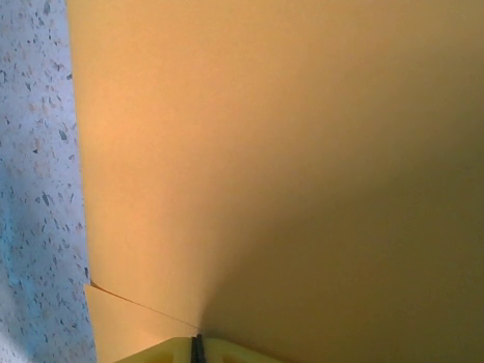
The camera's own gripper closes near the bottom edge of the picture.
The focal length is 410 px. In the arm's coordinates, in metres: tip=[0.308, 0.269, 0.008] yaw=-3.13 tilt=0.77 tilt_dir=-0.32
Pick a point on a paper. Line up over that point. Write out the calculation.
Paper: pixel (305, 141)
Going straight down, the gripper lands at: (208, 352)
Offset right in the image ≈ 0.023 m
Offset up in the image ≈ 0.050 m
Image right, in the arm's axes = (cos(yaw), sin(yaw)) = (cos(-3.13), sin(-3.13)) = (-1.000, -0.012)
Image up, in the arm's axes = (-sin(yaw), cos(yaw)) = (0.012, -1.000)
Move = offset right · image right + offset up · image up = 0.023 · (-1.000, -0.012) + 0.050 · (0.012, -1.000) = (-0.022, -0.050) m
New position = tip + move = (0.308, 0.269) + (-0.022, -0.050) = (0.286, 0.219) m
Length of the move = √((-0.022)² + (-0.050)²) = 0.055 m
Already lined up (within 0.02 m)? 0.055 ≥ 0.02, so no
